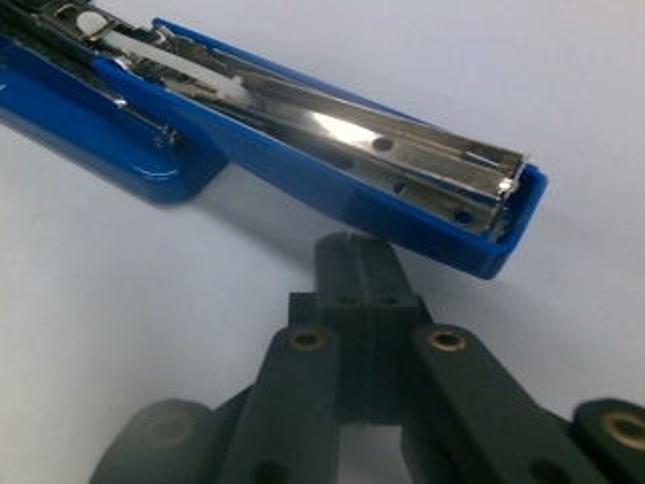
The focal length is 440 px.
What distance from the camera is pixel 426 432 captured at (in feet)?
0.22

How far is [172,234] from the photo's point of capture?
0.12m

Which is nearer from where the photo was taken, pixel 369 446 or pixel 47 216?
pixel 369 446

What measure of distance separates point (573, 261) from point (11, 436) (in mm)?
145

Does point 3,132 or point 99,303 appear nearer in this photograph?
point 99,303

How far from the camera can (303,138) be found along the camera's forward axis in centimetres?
9.8

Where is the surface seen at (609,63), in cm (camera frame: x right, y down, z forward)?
(10.8, -6.7, 16.7)

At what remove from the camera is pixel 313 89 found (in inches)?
4.16

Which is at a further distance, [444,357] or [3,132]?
[3,132]

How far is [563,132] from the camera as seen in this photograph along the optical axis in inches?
5.82

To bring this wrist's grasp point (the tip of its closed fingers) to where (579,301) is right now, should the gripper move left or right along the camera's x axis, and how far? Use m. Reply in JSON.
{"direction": "right", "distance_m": 0.061}

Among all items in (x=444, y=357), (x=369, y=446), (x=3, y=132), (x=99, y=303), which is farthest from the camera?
(x=3, y=132)

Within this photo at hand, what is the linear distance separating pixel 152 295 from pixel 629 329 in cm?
12.2

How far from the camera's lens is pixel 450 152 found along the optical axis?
9.0cm

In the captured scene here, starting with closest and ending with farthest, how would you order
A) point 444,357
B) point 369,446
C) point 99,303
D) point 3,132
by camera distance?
point 444,357 < point 369,446 < point 99,303 < point 3,132

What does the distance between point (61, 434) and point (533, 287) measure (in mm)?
120

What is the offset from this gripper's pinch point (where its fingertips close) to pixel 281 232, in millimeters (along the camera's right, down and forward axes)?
(-17, -9, 12)

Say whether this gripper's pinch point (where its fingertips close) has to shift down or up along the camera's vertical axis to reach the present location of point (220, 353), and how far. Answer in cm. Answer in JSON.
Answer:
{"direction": "down", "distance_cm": 2.1}

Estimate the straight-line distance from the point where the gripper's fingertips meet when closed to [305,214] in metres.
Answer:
0.02

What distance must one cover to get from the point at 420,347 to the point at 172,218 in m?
0.09

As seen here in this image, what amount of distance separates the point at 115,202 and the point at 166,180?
0.02 metres

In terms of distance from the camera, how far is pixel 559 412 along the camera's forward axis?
9.9 cm

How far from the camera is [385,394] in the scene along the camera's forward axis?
0.07 m

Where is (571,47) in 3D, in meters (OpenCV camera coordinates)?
(0.097, -0.076, 0.172)

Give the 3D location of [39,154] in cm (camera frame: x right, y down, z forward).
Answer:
(-9.2, -2.8, 13.8)

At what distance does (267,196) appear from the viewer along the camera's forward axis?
13.1cm

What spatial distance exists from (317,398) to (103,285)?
0.08 m
